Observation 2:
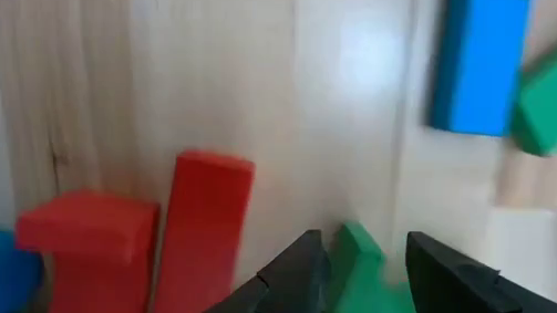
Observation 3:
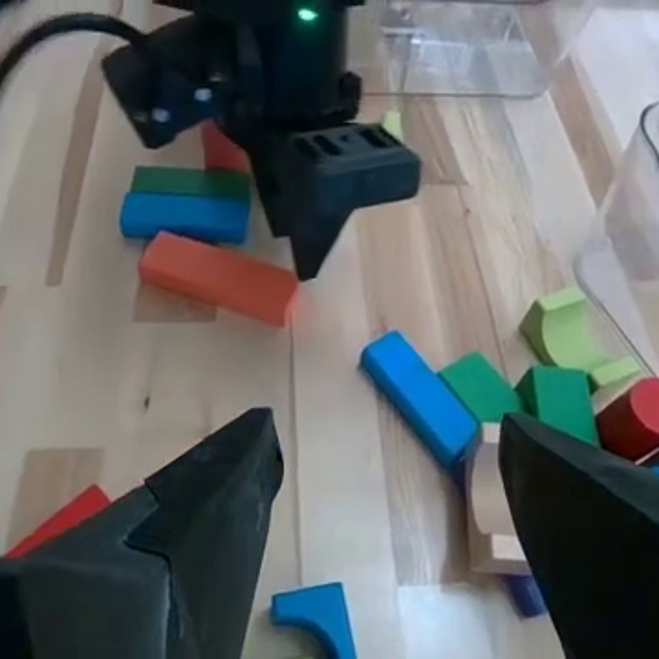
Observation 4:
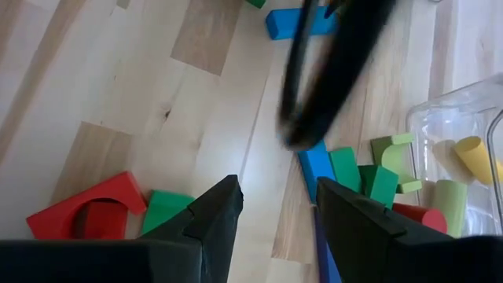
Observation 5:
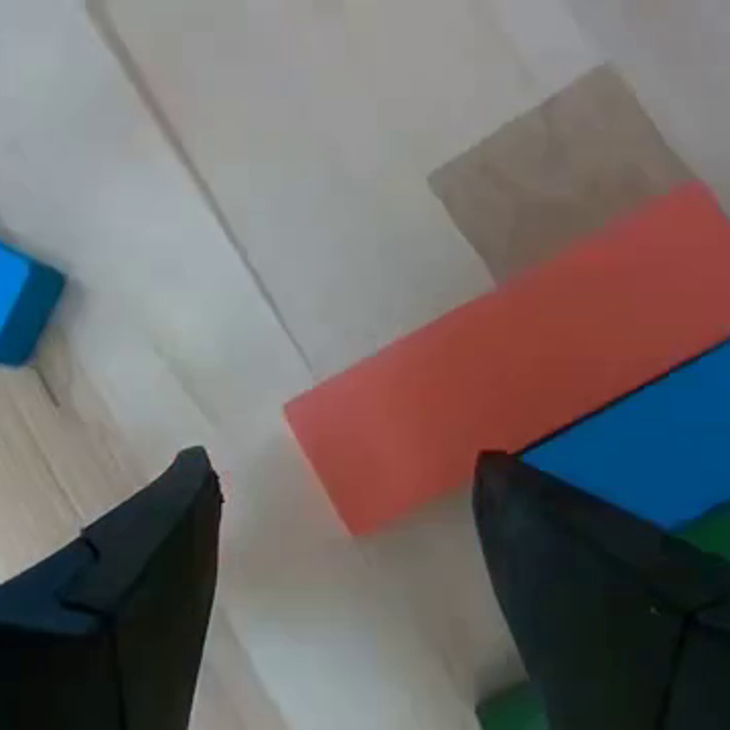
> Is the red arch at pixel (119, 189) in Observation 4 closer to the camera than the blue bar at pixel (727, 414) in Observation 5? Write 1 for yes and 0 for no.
0
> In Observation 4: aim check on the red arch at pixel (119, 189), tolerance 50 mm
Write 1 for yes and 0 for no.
0
